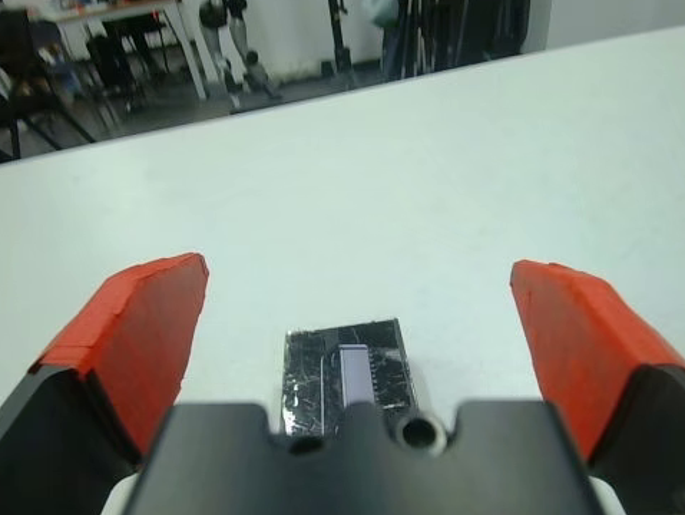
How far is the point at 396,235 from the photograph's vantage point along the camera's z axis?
0.305 metres

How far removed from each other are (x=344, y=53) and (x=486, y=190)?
10.038ft

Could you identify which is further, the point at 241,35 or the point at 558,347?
the point at 241,35

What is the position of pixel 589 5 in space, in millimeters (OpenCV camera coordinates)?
(1472, -1494, 2665)

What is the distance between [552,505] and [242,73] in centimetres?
326.1

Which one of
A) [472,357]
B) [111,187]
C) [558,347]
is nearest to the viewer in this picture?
[558,347]

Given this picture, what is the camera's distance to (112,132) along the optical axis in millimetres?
2921

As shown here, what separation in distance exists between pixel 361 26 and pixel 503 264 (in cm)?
331.1

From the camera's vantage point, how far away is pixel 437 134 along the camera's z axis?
0.444 m

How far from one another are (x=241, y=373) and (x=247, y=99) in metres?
3.102

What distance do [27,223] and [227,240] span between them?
0.210m

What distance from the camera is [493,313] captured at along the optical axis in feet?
0.754

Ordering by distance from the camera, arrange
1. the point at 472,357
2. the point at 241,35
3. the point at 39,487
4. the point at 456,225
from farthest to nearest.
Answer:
the point at 241,35
the point at 456,225
the point at 472,357
the point at 39,487

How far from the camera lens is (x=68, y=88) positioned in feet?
9.760

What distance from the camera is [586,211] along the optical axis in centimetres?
29.6

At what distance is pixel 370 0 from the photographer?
117.61 inches

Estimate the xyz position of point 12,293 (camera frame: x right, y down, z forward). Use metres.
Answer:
(-0.234, 0.026, 0.313)

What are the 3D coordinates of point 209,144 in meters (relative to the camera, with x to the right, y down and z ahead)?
(-0.149, -0.126, 0.510)

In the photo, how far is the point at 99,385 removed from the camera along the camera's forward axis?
2.98 inches

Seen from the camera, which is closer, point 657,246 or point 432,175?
point 657,246

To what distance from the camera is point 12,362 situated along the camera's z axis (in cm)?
25.3

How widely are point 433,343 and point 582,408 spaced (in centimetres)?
13.5
